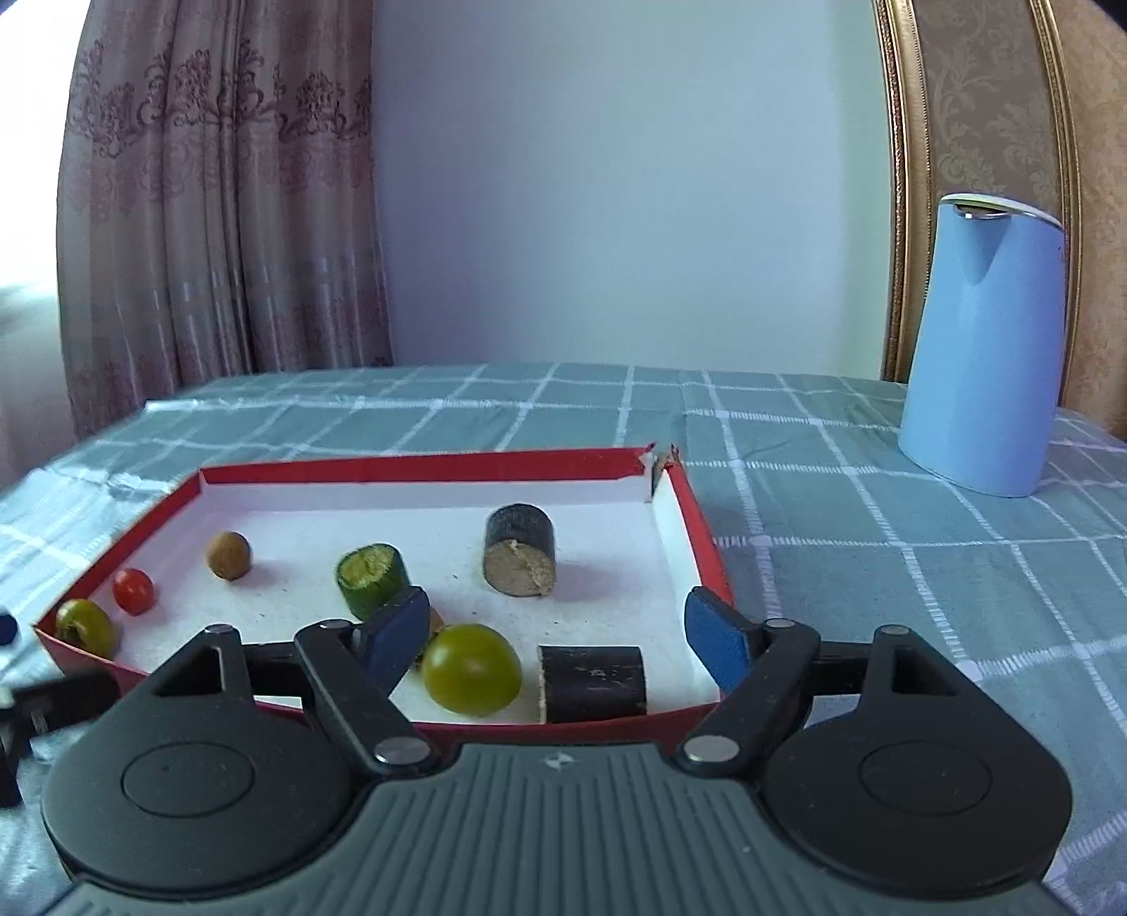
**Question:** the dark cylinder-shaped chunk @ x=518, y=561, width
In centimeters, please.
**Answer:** 3.2 centimeters

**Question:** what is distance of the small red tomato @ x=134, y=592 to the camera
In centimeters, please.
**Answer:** 21.1 centimeters

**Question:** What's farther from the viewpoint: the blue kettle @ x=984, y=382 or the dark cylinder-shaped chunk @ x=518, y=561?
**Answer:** the blue kettle

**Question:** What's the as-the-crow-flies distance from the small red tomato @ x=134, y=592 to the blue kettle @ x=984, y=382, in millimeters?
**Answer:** 583 millimeters

